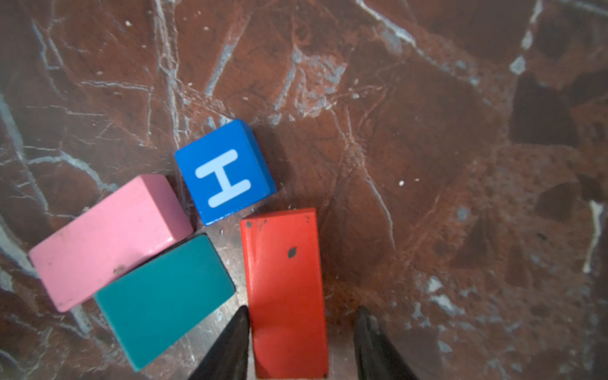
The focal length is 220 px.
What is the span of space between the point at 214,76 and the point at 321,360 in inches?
4.67

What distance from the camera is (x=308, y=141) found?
0.10 m

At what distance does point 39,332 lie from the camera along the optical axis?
109 millimetres

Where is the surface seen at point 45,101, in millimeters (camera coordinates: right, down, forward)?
(-125, -40, 104)

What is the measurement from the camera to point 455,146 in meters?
0.09

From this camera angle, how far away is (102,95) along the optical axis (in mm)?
102

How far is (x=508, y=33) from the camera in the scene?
0.09m

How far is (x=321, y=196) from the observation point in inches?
3.84

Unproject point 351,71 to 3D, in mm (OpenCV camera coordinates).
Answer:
(20, -47, 95)

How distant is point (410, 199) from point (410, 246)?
0.02 m

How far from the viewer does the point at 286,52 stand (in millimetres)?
96

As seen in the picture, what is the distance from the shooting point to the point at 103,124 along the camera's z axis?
0.10m

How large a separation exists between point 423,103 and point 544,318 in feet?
0.32

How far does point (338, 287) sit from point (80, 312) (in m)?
0.13

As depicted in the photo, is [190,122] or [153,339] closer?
[153,339]

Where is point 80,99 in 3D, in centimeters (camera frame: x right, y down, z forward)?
(-10.6, -4.0, 10.3)

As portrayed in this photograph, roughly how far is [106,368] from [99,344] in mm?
12

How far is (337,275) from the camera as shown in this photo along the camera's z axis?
3.88 inches

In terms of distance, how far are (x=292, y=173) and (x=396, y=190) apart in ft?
0.15

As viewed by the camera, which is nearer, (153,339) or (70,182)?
(153,339)
